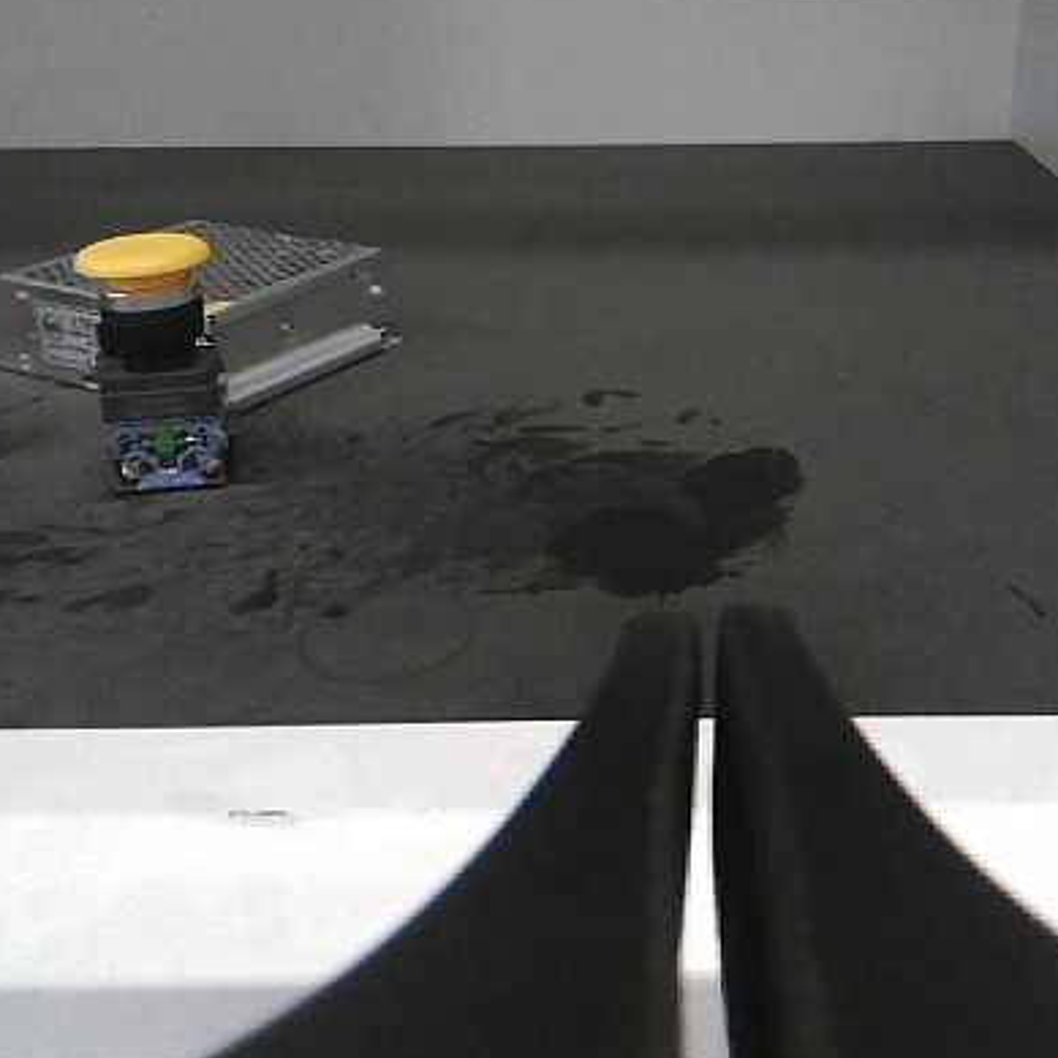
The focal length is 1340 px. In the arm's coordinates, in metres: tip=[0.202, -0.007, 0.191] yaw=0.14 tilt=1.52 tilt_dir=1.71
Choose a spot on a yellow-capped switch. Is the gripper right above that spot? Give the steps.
Yellow-capped switch: pixel (150, 349)
Where the gripper would land: below the picture
Offset right in the picture ≈ -0.166 m
Offset up in the picture ≈ 0.285 m
Picture right, in the arm's axes = (cos(yaw), sin(yaw)) = (cos(0.14), sin(0.14)) = (0.990, 0.140)
Picture up, in the arm's axes = (-sin(yaw), cos(yaw)) = (-0.140, 0.990)
Move = offset right × picture right + offset up × picture up = -0.166 × (0.990, 0.140) + 0.285 × (-0.140, 0.990) = (-0.204, 0.259) m
Target = tip + move = (0.202, -0.007) + (-0.204, 0.259) = (-0.002, 0.252) m
Length of the move = √((-0.204)² + 0.259²) = 0.330 m
Lined up (within 0.02 m)? 0.330 ≥ 0.02, so no
